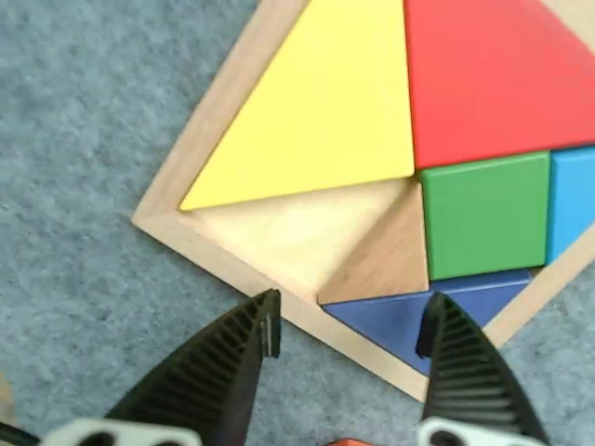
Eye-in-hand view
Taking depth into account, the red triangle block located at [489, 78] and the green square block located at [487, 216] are 0.037 m apart.
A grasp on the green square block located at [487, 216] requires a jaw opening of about 0.033 m.
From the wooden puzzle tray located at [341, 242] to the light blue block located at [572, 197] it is 0.066 m.
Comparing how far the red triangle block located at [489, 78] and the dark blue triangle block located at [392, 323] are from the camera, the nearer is the red triangle block.
